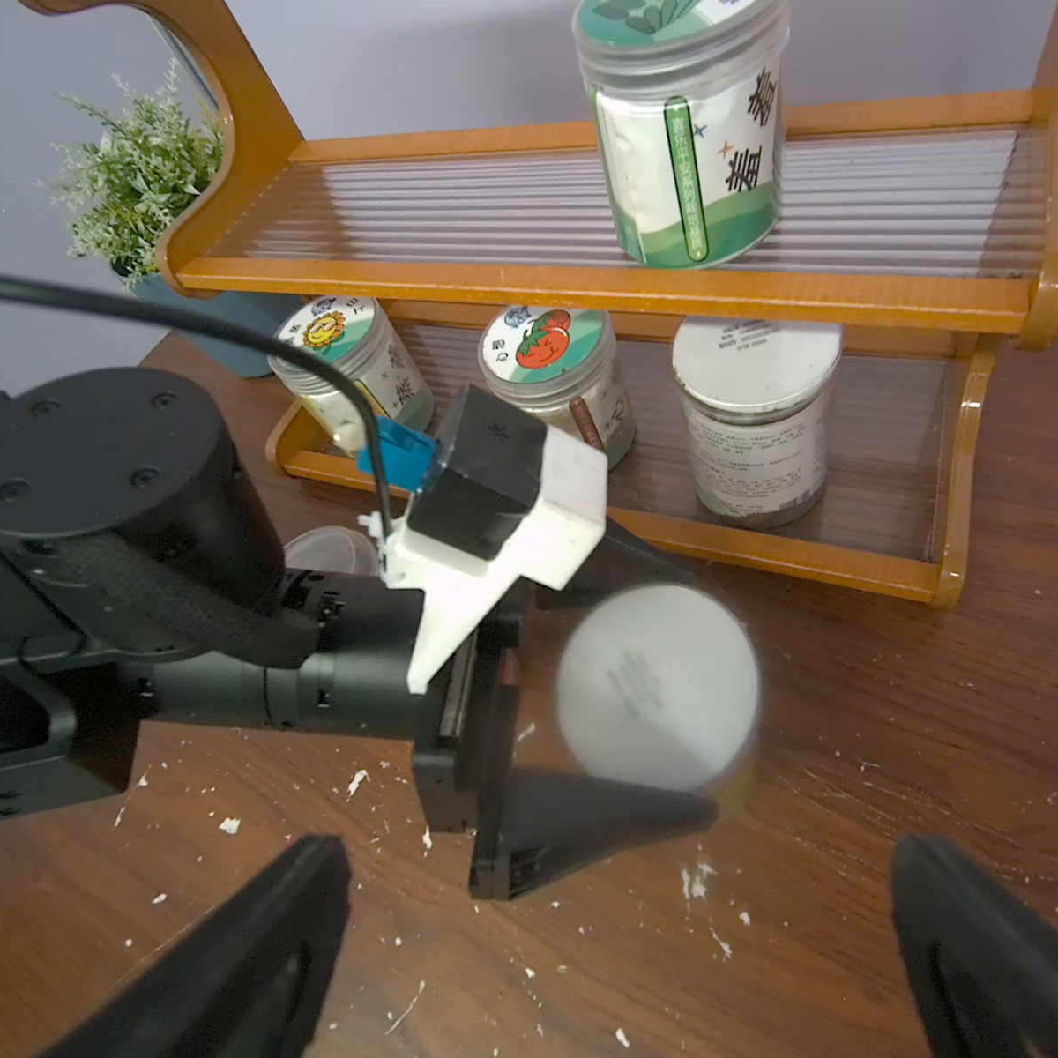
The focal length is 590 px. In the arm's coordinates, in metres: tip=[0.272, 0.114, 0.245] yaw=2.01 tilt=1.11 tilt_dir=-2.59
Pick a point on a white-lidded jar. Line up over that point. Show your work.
White-lidded jar: at (656, 702)
Where the gripper would land: (700, 954)
Gap right in the image: about -0.003 m
Gap up in the image: about 0.074 m
Image right, in the arm's axes = (cos(yaw), sin(yaw)) = (cos(2.01), sin(2.01)) = (-0.425, 0.905)
Image up, in the arm's axes = (-sin(yaw), cos(yaw)) = (-0.905, -0.425)
Move = gap right * image right + gap up * image up = -0.003 * (-0.425, 0.905) + 0.074 * (-0.905, -0.425) = (-0.066, -0.034) m
Goal = tip + move = (0.272, 0.114) + (-0.066, -0.034) = (0.206, 0.080) m
Distance to move = sqrt((-0.066)^2 + (-0.034)^2) = 0.074 m
Lined up before moving (within 0.02 m)? 0.074 >= 0.02, so no
